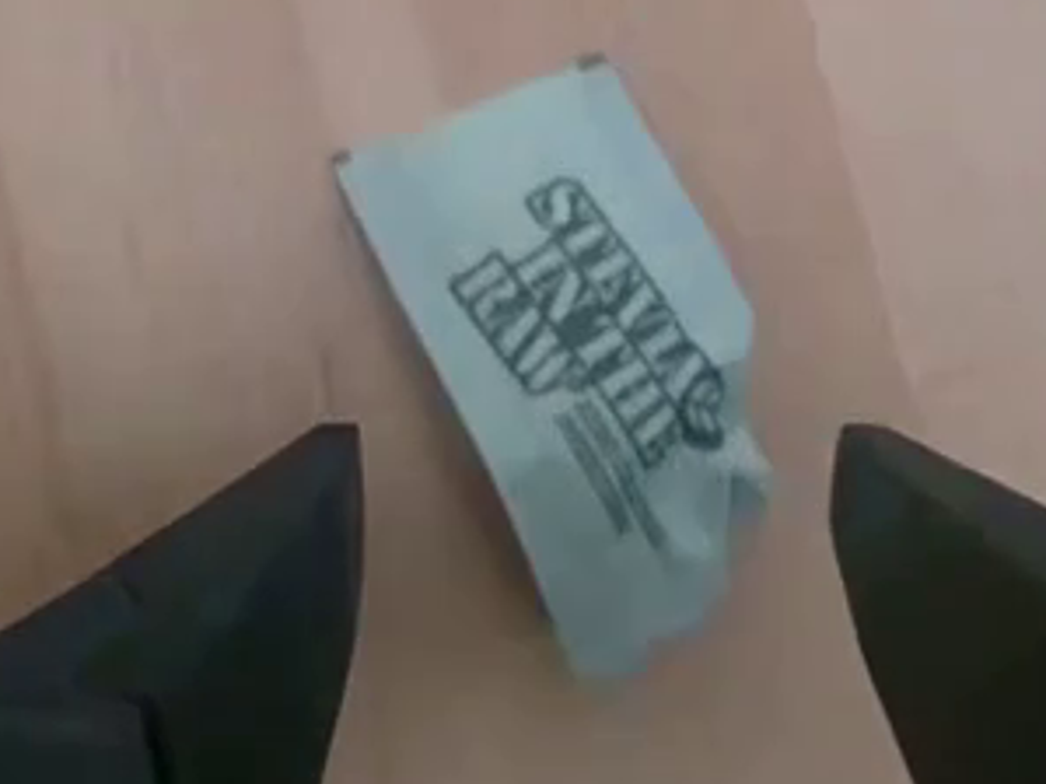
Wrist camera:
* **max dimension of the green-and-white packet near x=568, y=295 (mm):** 57
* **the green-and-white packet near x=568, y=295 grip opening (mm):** 32
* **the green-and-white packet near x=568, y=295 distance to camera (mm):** 115
